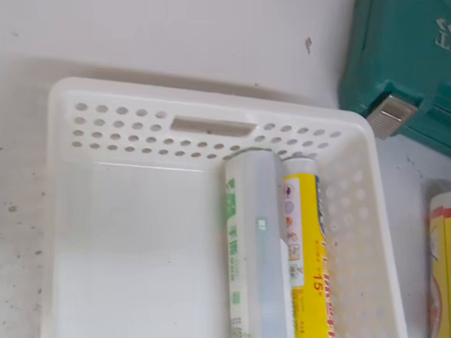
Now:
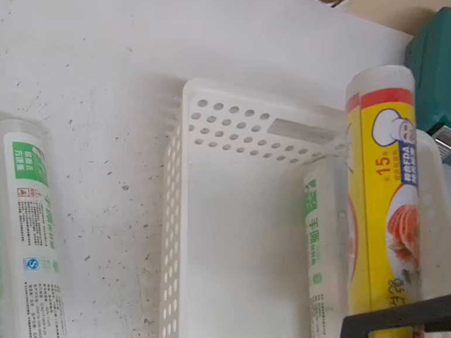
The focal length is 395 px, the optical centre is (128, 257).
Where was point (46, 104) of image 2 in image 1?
out of view
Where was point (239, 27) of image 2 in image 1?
out of view
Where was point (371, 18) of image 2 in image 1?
out of view
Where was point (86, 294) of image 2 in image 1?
out of view
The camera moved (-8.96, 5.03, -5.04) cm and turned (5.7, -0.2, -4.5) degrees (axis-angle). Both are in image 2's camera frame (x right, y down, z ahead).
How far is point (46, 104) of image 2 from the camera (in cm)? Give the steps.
Match in image 1: out of view, so can't triangulate
Estimated depth ≈ 38.7 cm
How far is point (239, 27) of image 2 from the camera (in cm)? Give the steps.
Match in image 1: out of view, so can't triangulate
Estimated depth ≈ 48.0 cm
